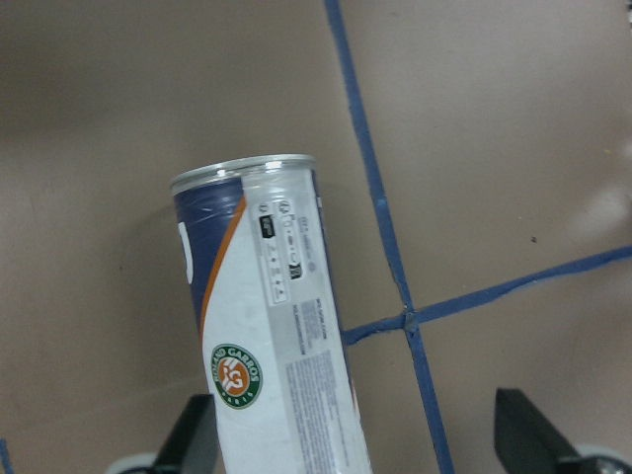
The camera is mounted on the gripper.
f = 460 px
A string stretched from the spot at 271,42 to the spot at 590,151 would measure 245 mm.
The spot at 572,317 has a depth from the camera of 330 mm.
The actual distance between the spot at 572,317 and the spot at 197,240 is close to 275 mm.
Of the spot at 590,151 and the spot at 271,42, the camera is farther from the spot at 590,151.
Of the two, the spot at 515,95 and the spot at 197,240, the one nearest the camera is the spot at 197,240.
